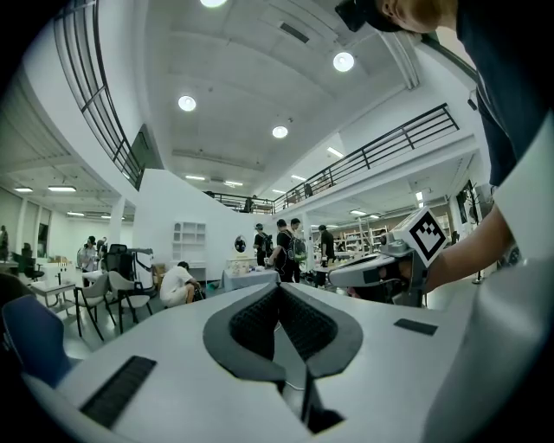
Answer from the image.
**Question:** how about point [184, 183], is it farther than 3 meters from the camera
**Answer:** Yes.

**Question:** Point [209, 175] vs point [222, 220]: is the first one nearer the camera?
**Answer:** No.

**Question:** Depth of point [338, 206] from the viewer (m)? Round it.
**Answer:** ~5.3 meters.

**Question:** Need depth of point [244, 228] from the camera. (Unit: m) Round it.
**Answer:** ~5.6 meters.

